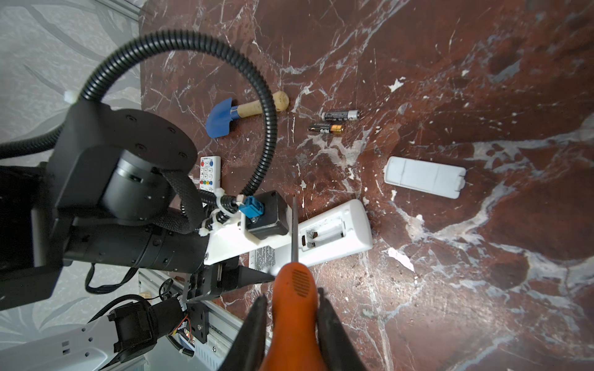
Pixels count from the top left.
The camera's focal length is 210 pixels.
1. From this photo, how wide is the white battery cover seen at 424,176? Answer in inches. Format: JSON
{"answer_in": 1.0}
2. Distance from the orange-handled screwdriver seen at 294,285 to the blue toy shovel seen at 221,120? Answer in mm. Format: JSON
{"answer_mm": 333}
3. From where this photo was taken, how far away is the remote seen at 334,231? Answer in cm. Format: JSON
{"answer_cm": 23.1}
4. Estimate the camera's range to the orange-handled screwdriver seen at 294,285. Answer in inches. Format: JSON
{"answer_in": 3.7}
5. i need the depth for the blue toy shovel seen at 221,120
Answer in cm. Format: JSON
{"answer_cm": 36.6}
